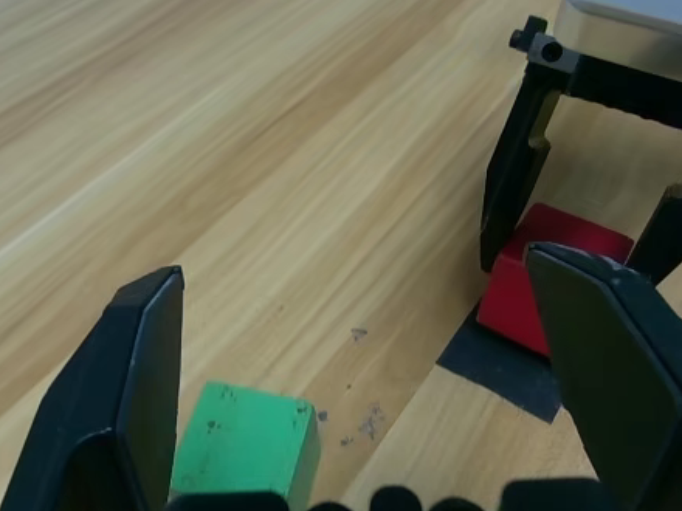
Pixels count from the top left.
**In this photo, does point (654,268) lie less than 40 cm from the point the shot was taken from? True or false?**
true

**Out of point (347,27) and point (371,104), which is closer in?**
Depth-wise, of point (347,27) and point (371,104), the nearer is point (371,104).

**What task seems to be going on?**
Robot grippers handling colored blocks

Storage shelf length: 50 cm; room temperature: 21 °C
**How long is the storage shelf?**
The storage shelf is 50 cm long.

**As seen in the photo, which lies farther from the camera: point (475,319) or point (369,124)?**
Given point (475,319) and point (369,124), the farther one from the lens is point (369,124).

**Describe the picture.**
A wrist camera view shows a green block and a red block on a wood-grain table, with dark gripper fingers in the foreground and another gripper around the red block.

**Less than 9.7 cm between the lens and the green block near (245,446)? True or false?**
false

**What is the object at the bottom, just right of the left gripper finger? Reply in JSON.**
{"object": "green block"}

